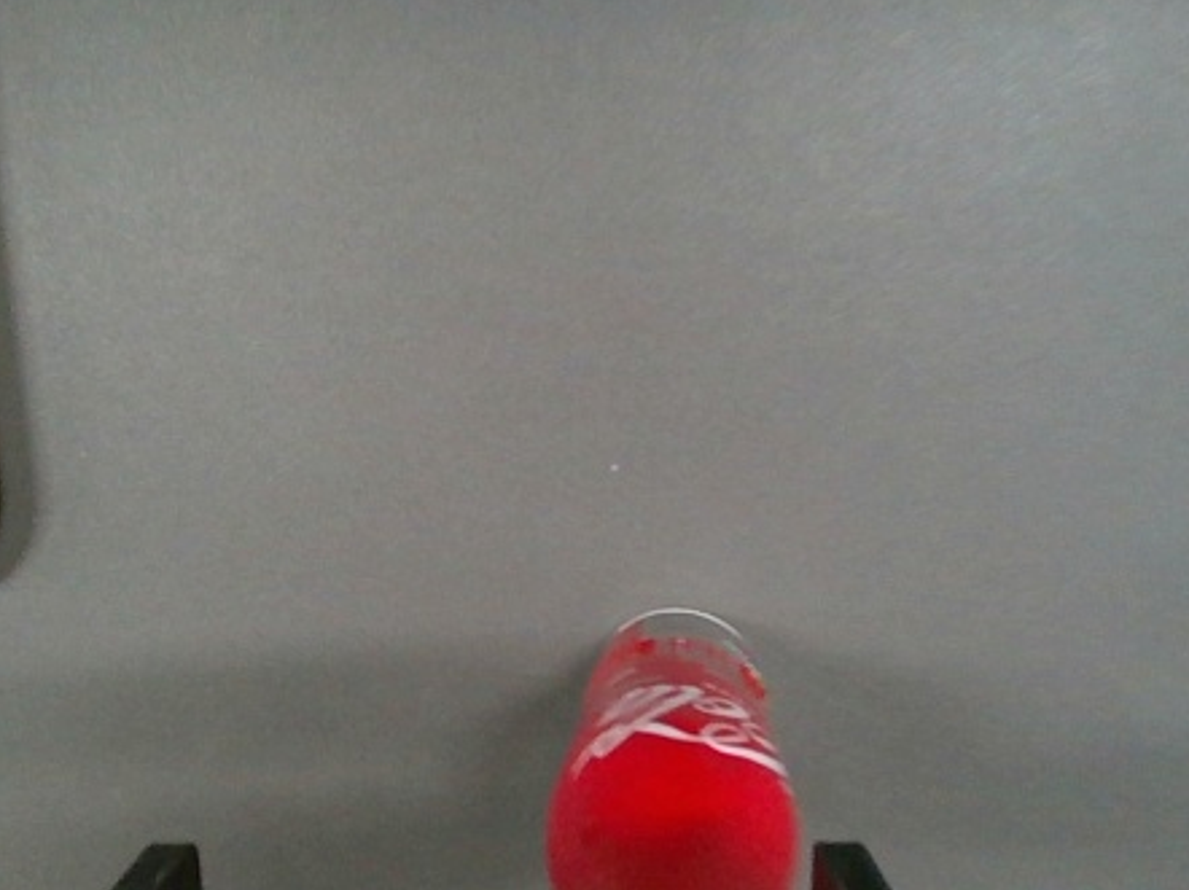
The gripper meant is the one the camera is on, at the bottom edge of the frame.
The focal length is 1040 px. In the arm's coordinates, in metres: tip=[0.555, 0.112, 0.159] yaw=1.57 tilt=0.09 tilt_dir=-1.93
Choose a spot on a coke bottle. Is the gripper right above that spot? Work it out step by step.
Coke bottle: pixel (671, 807)
Where the gripper would land: (578, 634)
Offset right in the picture ≈ 0.026 m
Offset up in the picture ≈ -0.003 m
Picture right, in the arm's axes = (cos(yaw), sin(yaw)) = (cos(1.57), sin(1.57)) = (0.001, 1.000)
Picture up, in the arm's axes = (-sin(yaw), cos(yaw)) = (-1.000, 0.001)
Move = offset right · picture right + offset up · picture up = 0.026 · (0.001, 1.000) + (-0.003) · (-1.000, 0.001) = (0.003, 0.026) m
Target = tip + move = (0.555, 0.112) + (0.003, 0.026) = (0.558, 0.138) m
Length of the move = √(0.003² + 0.026²) = 0.026 m
Lined up (within 0.02 m)? 0.026 ≥ 0.02, so no
